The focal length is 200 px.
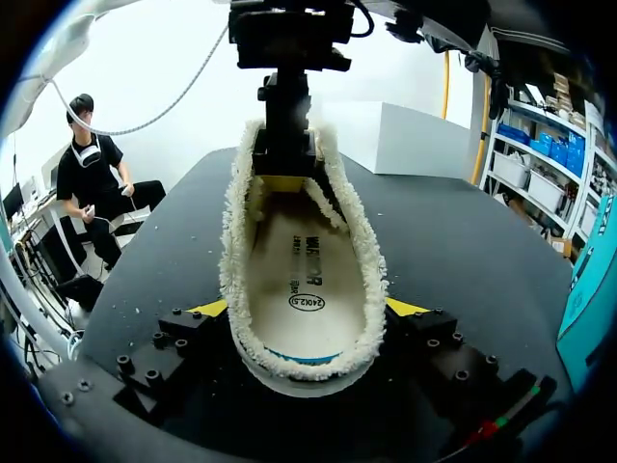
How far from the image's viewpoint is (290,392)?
0.065 meters

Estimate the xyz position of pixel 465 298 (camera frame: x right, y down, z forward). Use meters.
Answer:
(0.125, 0.056, 0.120)

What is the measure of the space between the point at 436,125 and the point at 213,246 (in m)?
0.455

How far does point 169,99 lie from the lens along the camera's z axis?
39.95 inches

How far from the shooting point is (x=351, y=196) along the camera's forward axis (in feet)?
0.346

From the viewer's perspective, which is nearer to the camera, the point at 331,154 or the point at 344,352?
the point at 344,352

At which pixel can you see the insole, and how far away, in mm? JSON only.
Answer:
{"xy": [304, 280], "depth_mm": 112}

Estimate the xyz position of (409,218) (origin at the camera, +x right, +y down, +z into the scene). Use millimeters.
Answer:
(122, -13, 226)

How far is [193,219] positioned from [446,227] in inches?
12.11

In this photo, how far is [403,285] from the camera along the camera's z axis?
0.452 ft

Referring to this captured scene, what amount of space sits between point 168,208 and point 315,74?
1.523m

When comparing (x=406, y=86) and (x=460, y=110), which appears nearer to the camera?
(x=406, y=86)

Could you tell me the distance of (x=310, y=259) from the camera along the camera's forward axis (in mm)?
125

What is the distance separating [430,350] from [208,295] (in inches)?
5.30

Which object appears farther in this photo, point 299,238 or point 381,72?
point 381,72

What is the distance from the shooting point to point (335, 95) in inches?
51.63

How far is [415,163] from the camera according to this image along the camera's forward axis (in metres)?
0.371

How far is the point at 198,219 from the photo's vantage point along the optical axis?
0.696ft
